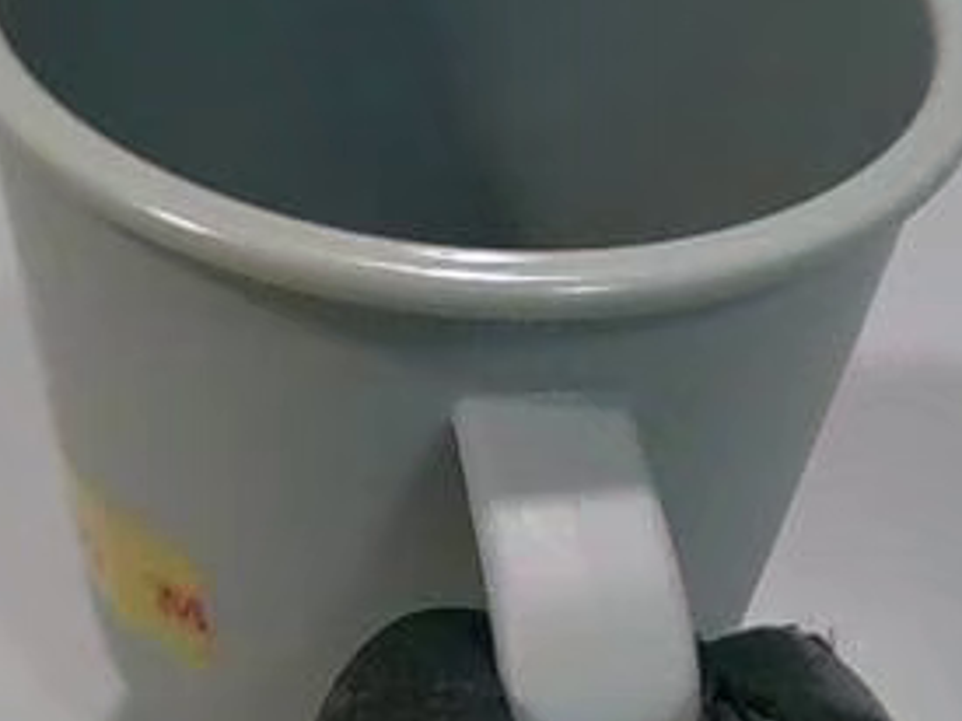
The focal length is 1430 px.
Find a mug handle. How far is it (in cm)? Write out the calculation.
Position in the image: (561, 596)
Edges: (516, 711), (696, 686)
Size in the image = √((696 - 516)² + (711 - 686)²) = 182 px
Real size ≈ 1.0 cm
Depth = focal length × real size / size in the image = 1430 × 1.0 / 182 = 7.9 cm
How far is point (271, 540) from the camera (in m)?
0.111
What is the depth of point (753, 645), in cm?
8.3
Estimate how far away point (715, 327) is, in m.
0.097
